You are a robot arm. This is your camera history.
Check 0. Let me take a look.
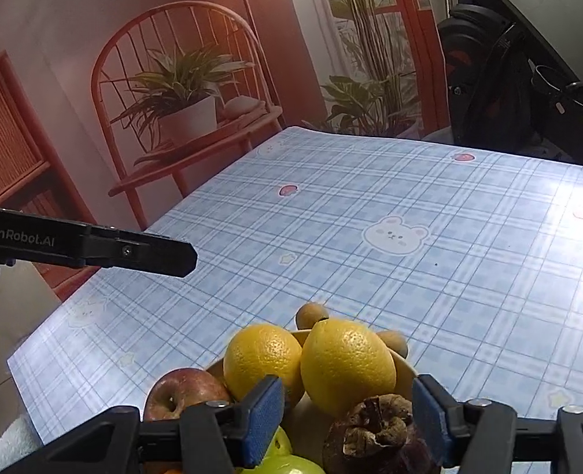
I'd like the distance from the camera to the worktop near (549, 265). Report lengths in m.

0.31 m

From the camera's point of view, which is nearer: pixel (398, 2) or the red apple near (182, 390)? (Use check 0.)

The red apple near (182, 390)

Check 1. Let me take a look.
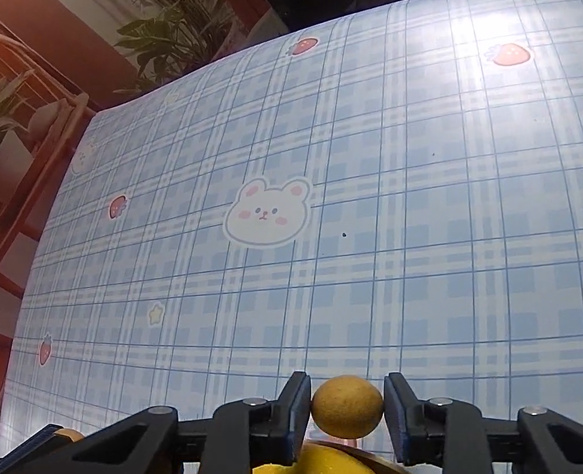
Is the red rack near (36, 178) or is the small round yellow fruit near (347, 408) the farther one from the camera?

The red rack

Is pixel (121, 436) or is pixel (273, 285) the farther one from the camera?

Pixel (273, 285)

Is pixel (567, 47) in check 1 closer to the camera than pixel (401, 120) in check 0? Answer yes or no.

Yes

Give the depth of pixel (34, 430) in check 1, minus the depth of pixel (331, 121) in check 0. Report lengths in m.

-0.80 m

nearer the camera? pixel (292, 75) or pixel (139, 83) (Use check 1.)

Pixel (292, 75)

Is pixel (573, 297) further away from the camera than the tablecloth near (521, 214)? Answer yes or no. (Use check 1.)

No

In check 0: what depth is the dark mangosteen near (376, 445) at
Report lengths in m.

0.19 m

